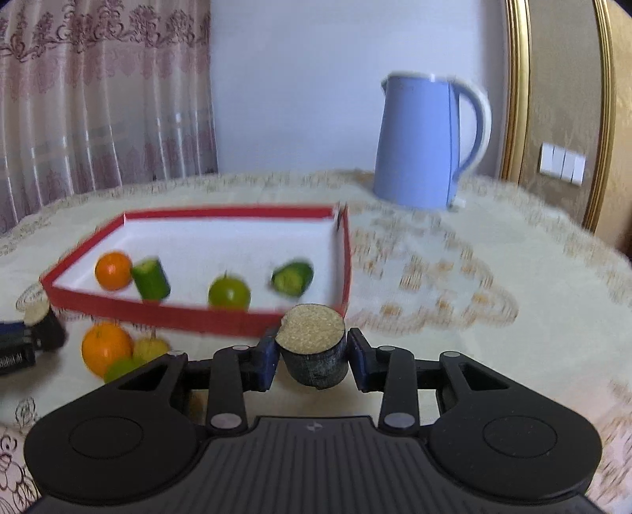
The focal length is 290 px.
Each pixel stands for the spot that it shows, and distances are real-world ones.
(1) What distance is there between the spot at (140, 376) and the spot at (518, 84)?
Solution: 1.026 metres
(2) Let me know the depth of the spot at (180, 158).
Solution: 1.199 metres
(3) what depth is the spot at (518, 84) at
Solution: 0.603 metres
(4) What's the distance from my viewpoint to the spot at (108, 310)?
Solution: 0.216 metres
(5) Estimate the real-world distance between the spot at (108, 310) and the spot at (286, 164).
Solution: 1.108 metres
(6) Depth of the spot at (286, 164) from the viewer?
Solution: 1.220 metres
